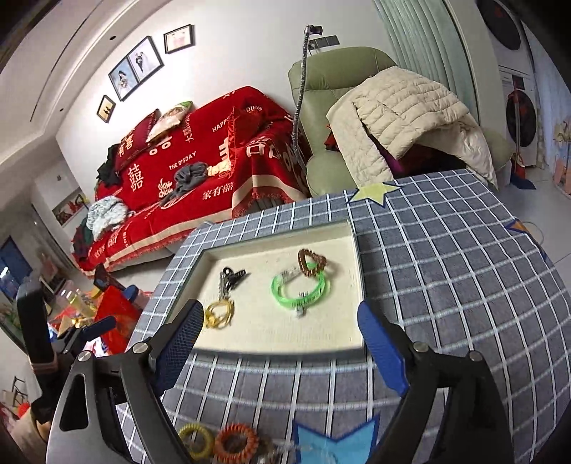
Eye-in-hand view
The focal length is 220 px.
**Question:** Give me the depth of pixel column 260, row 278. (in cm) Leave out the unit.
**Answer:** 35.1

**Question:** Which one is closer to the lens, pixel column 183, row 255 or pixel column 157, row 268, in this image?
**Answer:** pixel column 183, row 255

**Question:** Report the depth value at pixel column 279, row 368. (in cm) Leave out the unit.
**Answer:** 22.5

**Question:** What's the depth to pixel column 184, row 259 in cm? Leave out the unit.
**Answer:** 49.9

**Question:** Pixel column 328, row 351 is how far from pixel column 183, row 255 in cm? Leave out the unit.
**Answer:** 43.8

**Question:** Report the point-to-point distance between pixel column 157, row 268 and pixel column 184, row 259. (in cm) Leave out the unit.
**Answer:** 140.8

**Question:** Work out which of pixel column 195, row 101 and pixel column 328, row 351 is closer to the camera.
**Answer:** pixel column 328, row 351

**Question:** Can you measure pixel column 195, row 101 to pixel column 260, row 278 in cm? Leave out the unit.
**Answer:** 190.9

